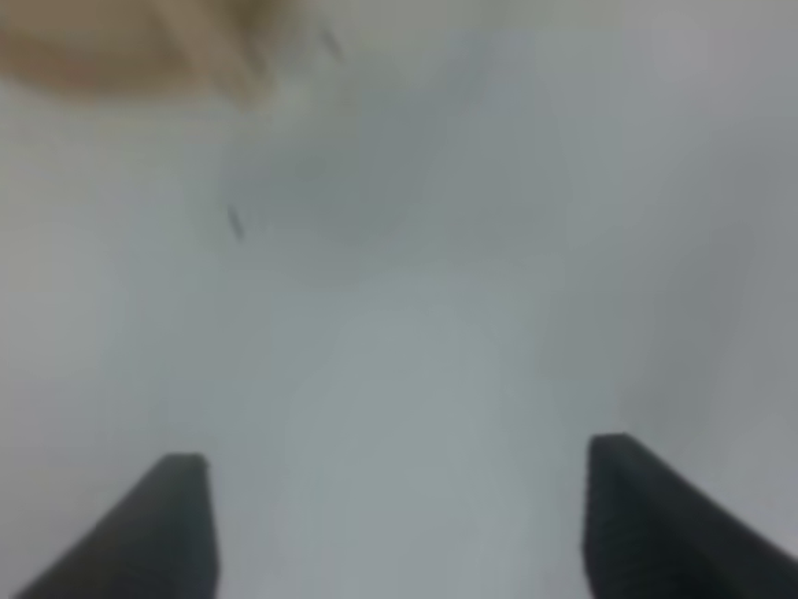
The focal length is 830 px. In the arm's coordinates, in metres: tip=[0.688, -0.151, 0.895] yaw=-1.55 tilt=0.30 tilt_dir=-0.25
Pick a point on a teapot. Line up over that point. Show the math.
Teapot: at (113, 8)
Going straight down, the gripper lands at: (319, 326)
Offset right in the image ≈ -0.056 m
Offset up in the image ≈ 0.089 m
Image right, in the arm's axes = (cos(yaw), sin(yaw)) = (cos(-1.55), sin(-1.55)) = (0.021, -1.000)
Image up, in the arm's axes = (-sin(yaw), cos(yaw)) = (1.000, 0.021)
Move = offset right × image right + offset up × image up = -0.056 × (0.021, -1.000) + 0.089 × (1.000, 0.021) = (0.088, 0.058) m
Target = tip + move = (0.688, -0.151) + (0.088, 0.058) = (0.776, -0.093) m
Length of the move = √(0.088² + 0.058²) = 0.105 m
Lined up to begin with (within 0.02 m)? 0.105 ≥ 0.02, so no
